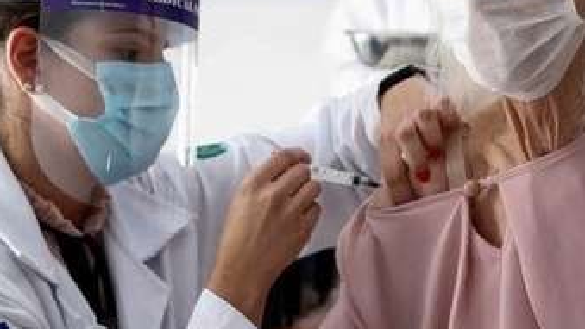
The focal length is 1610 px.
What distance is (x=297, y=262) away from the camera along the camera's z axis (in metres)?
2.33

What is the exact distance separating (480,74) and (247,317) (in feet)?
1.22

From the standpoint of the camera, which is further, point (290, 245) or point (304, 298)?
point (304, 298)

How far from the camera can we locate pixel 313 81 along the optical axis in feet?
10.7

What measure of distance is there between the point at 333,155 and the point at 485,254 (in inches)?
13.6

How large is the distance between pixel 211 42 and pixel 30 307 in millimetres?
1594

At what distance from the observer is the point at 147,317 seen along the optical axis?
189 cm

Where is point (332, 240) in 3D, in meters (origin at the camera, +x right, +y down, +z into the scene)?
(0.05, 0.10, 2.08)

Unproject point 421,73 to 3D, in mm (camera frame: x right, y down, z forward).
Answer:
(168, -119, 2091)

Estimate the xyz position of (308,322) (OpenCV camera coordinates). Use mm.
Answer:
(22, 229, 2323)

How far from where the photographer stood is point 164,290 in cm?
192

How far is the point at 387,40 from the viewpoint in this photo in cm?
278

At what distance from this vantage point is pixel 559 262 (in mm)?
1743

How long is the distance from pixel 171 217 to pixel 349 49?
3.65 ft

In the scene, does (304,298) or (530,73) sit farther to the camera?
(304,298)

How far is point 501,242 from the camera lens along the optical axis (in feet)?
5.93

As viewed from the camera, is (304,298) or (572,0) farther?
(304,298)

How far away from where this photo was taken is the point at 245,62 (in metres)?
3.28

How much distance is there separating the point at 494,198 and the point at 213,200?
425mm

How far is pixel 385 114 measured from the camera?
2015 mm

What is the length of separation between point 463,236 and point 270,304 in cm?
53
